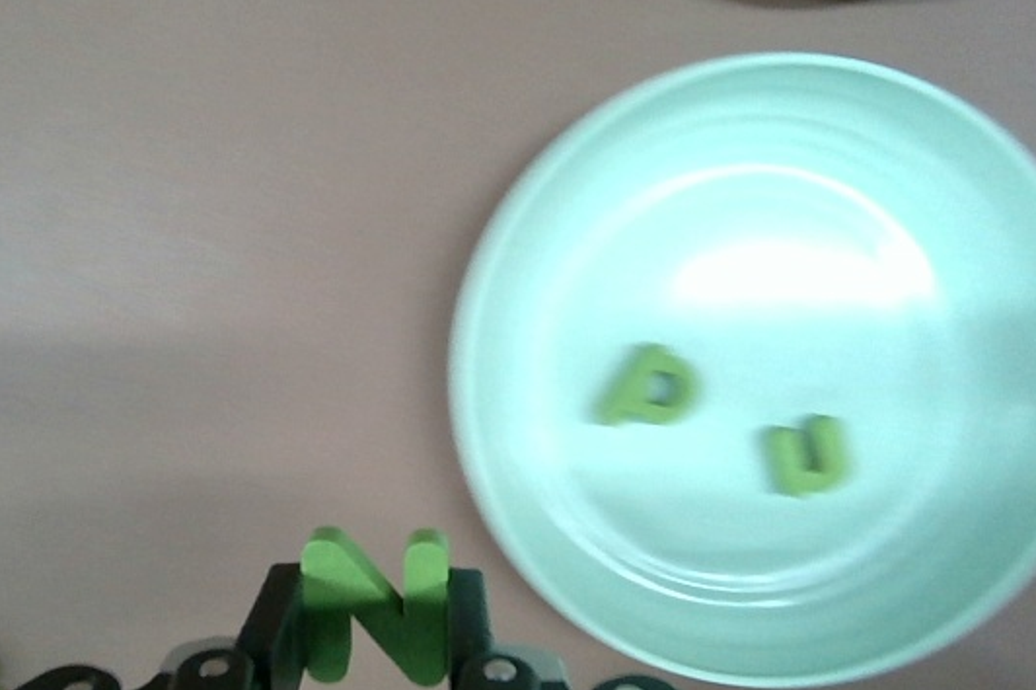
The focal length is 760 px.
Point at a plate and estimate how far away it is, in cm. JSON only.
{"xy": [809, 223], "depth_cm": 24.8}
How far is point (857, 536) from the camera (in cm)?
25.4
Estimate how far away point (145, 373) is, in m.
0.27
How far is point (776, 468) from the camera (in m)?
0.25
